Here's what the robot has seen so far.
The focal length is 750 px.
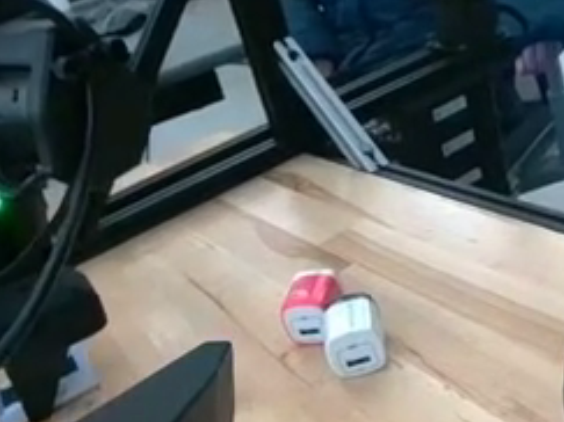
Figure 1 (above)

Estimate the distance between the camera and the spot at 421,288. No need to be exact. ~44 centimeters
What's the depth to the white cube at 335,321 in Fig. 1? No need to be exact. ~39 centimeters
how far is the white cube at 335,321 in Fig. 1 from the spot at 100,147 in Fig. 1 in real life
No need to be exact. ~14 centimeters
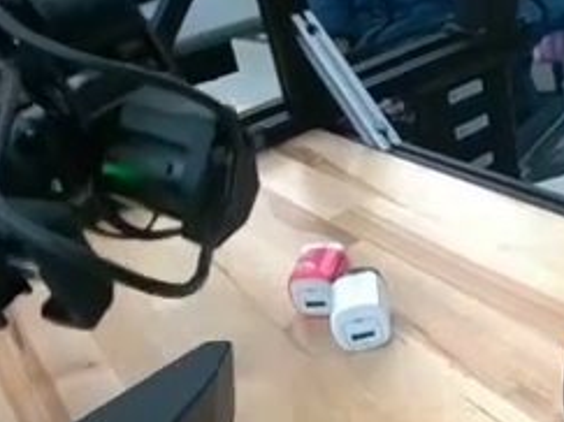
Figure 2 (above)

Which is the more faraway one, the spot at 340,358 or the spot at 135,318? The spot at 135,318
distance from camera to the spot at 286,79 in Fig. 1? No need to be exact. ~68 centimeters
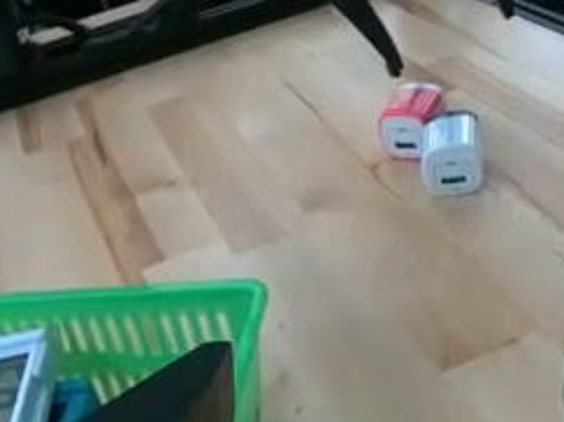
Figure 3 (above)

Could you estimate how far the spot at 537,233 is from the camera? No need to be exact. ~33 centimeters
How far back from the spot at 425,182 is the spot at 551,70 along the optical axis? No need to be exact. ~9 centimeters
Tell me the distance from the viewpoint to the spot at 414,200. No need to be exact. ~37 centimeters
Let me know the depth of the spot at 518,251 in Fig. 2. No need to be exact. ~43 centimeters
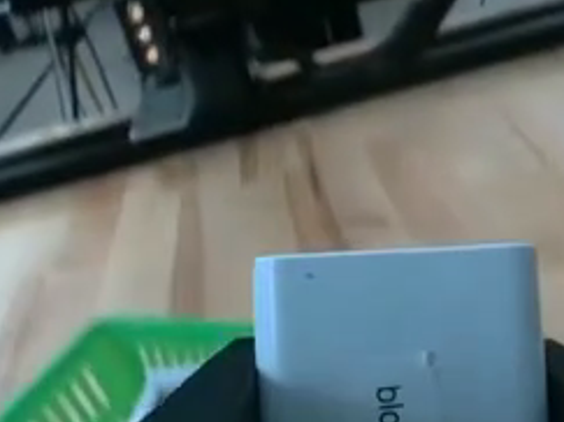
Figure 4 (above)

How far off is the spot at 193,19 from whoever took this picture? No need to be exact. ~57 centimeters
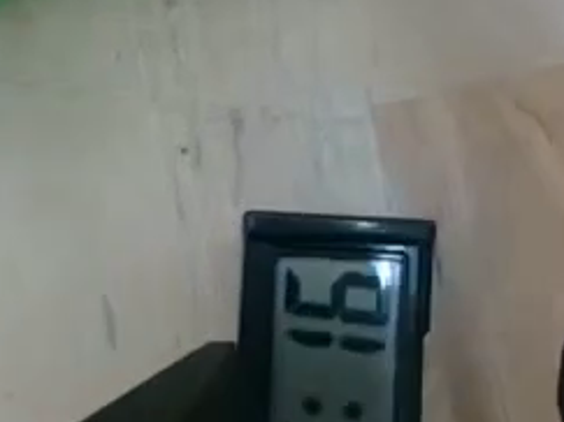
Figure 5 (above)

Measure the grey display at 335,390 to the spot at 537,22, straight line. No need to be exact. ~9 centimeters
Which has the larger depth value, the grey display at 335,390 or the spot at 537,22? The spot at 537,22
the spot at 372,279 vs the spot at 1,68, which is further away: The spot at 1,68
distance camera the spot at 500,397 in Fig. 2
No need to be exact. ~33 centimeters
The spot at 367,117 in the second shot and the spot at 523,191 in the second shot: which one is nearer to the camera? The spot at 523,191 in the second shot
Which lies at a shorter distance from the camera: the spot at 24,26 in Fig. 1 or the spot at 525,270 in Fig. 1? The spot at 24,26 in Fig. 1
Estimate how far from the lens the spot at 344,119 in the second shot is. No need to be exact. ~67 centimeters
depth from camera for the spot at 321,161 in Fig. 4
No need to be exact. ~51 centimeters
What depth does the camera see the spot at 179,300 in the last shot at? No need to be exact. ~14 centimeters
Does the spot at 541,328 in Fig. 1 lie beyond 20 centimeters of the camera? Yes
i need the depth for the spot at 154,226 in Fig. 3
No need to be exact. ~41 centimeters
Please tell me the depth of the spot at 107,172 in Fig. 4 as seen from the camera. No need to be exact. ~60 centimeters
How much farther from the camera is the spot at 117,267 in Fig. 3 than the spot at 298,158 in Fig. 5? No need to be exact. 24 centimeters
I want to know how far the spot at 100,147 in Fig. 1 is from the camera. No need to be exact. ~35 centimeters
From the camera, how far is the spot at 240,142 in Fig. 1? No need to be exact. ~71 centimeters
